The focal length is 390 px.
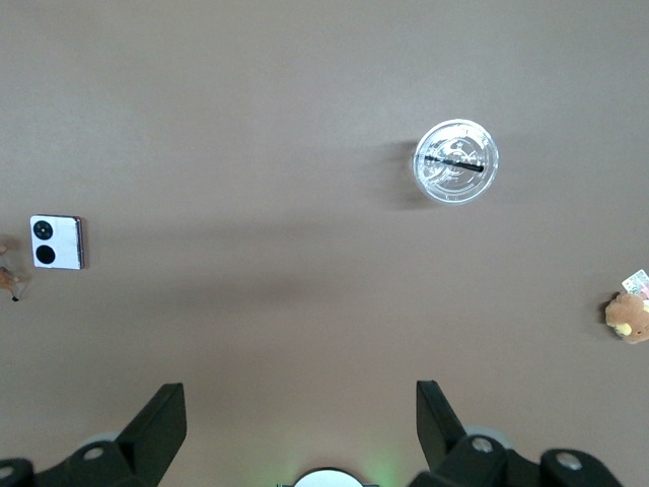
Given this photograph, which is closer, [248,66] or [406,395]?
[248,66]

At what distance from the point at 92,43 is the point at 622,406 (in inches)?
40.38

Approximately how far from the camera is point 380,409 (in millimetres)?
678

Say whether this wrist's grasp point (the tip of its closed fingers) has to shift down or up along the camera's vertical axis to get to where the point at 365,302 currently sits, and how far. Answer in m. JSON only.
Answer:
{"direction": "down", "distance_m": 0.034}

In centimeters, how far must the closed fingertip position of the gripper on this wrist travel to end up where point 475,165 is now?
35.2

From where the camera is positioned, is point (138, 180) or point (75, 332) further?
point (75, 332)

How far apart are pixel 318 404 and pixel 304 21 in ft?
1.997

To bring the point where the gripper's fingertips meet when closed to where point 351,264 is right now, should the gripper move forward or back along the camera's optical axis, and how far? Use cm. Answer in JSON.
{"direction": "forward", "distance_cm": 46.4}

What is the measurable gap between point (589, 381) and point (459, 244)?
331 mm

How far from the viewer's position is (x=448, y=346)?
2.134 feet

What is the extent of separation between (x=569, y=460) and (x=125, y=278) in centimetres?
67.7

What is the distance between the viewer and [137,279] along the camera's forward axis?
0.646 metres

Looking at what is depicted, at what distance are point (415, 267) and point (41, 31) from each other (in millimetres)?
663

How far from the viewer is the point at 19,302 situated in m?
0.661

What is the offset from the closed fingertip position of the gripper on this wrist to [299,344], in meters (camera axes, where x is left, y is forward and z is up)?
(0.035, 0.495, -0.107)

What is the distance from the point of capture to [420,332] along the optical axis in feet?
2.123

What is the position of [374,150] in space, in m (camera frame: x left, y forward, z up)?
(-0.072, 0.590, 0.142)

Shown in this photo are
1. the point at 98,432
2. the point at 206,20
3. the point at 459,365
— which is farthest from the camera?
the point at 98,432

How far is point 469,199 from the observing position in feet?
1.514

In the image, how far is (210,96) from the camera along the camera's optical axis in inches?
22.95

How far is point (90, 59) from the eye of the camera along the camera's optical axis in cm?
57.8

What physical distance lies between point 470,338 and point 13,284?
0.759 metres

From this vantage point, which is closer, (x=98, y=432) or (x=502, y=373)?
(x=502, y=373)

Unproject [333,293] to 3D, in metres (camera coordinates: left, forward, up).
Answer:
(-0.010, 0.639, -0.079)

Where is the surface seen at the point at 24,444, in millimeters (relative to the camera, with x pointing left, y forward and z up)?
(557, 718, -368)

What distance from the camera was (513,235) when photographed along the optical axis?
23.96 inches

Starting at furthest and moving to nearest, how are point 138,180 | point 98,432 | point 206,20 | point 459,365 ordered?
point 98,432, point 459,365, point 138,180, point 206,20
